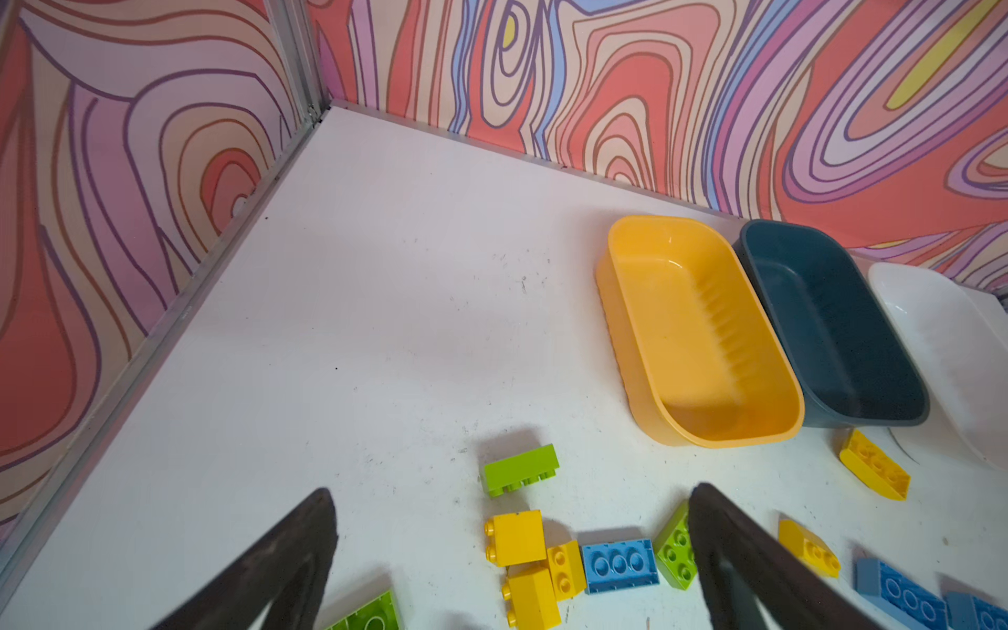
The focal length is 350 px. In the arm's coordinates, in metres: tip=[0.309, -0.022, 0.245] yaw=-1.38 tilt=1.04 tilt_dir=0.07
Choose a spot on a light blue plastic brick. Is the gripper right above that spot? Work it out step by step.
Light blue plastic brick: at (621, 565)
Spot straight below the gripper: (444, 535)
Gap right in the picture ≈ 0.150 m
Gap up in the picture ≈ -0.022 m
Picture right, in the arm's axes = (cos(yaw), sin(yaw)) = (cos(-1.38), sin(-1.38)) = (0.190, -0.982)
Picture up, in the arm's axes = (-sin(yaw), cos(yaw)) = (0.982, 0.190)
Move = gap right × picture right + gap up × picture up = 0.150 × (0.190, -0.982) + (-0.022) × (0.982, 0.190) = (0.007, -0.151) m
New position = tip + move = (0.309, -0.022) + (0.007, -0.151) = (0.316, -0.173) m
Distance to move = √(0.007² + (-0.151)²) = 0.151 m
Lined up (within 0.02 m)? 0.151 ≥ 0.02, so no
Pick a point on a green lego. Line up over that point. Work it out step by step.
Green lego: at (529, 466)
Spot straight below the gripper: (444, 535)
Gap right in the picture ≈ 0.066 m
Gap up in the picture ≈ 0.045 m
Picture right, in the arm's axes = (cos(yaw), sin(yaw)) = (cos(-1.38), sin(-1.38)) = (0.190, -0.982)
Picture up, in the arm's axes = (-sin(yaw), cos(yaw)) = (0.982, 0.190)
Move = gap right × picture right + gap up × picture up = 0.066 × (0.190, -0.982) + 0.045 × (0.982, 0.190) = (0.057, -0.056) m
New position = tip + move = (0.309, -0.022) + (0.057, -0.056) = (0.366, -0.078) m
Distance to move = √(0.057² + (-0.056)²) = 0.080 m
Already lined up (within 0.02 m)? 0.080 ≥ 0.02, so no
